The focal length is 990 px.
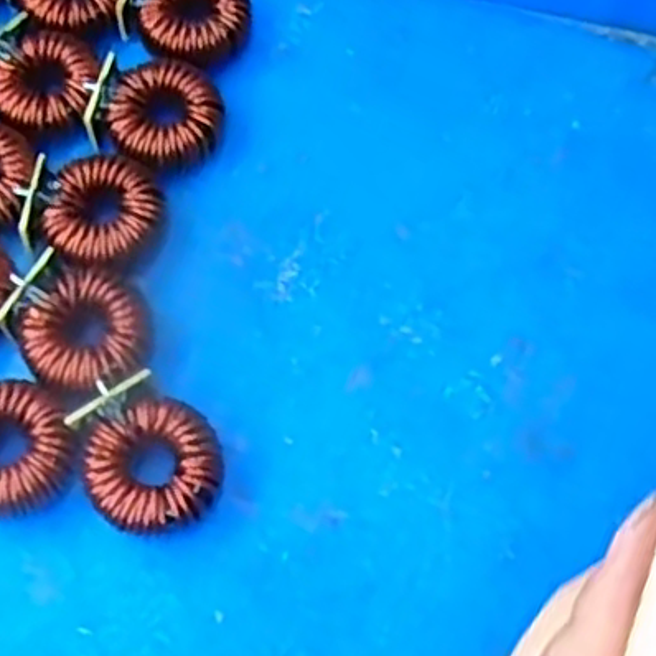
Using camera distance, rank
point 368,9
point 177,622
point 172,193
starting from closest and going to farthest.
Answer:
point 177,622 → point 172,193 → point 368,9

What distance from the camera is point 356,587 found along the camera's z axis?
0.263m

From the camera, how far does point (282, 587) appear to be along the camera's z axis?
263mm

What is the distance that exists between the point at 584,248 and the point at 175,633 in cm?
16.2

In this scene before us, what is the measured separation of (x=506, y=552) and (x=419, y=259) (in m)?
0.090

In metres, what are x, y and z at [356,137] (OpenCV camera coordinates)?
(0.009, -0.062, 0.319)

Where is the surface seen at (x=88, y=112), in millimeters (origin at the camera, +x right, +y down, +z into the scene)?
(-74, -66, 297)

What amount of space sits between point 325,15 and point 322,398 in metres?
0.137

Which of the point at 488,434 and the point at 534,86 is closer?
the point at 488,434

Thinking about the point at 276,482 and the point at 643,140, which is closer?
the point at 276,482

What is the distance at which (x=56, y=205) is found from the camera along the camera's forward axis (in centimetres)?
28.6

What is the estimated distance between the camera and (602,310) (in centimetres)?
29.4

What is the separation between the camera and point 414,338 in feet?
0.952

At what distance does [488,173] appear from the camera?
31.2cm

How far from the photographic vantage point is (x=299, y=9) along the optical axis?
33.6cm

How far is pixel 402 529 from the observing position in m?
0.269

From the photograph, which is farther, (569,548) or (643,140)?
(643,140)

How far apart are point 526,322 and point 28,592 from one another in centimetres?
15.9

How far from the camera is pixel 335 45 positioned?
12.95 inches

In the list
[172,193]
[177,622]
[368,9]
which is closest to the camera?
[177,622]

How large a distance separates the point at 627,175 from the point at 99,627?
20.3 centimetres

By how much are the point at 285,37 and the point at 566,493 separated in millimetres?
173

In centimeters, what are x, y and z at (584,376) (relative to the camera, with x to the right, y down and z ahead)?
(7.3, 1.4, 28.7)
